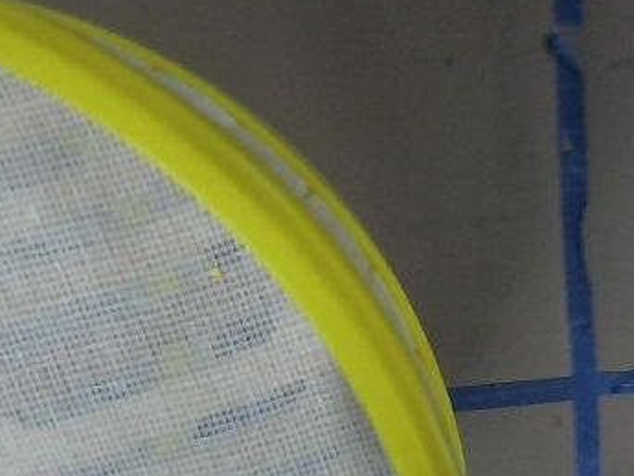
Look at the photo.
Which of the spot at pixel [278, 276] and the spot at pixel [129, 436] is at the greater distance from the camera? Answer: The spot at pixel [129, 436].
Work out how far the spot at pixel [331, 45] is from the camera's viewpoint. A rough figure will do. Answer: About 30 centimetres.
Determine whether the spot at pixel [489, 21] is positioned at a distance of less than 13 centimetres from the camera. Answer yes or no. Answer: No.
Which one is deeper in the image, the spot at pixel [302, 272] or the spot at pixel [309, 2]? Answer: The spot at pixel [309, 2].
